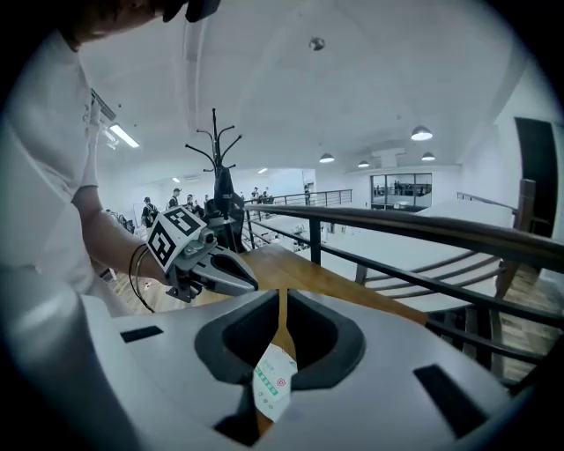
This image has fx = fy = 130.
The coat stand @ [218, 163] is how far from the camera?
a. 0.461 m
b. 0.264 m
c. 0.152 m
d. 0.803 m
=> d
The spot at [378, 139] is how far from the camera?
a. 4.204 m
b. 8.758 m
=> a
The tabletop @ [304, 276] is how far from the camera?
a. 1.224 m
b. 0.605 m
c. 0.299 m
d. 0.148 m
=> b
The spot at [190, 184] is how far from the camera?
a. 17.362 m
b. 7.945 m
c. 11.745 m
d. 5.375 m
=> d
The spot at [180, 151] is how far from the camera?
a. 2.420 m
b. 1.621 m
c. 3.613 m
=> c
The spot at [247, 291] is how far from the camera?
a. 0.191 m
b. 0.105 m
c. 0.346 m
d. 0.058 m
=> a
